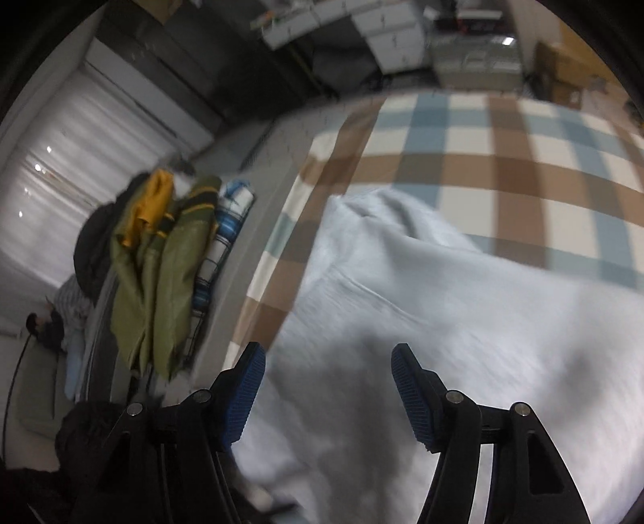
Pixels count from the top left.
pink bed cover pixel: Not visible
pixel of the checked cover: x=502, y=161
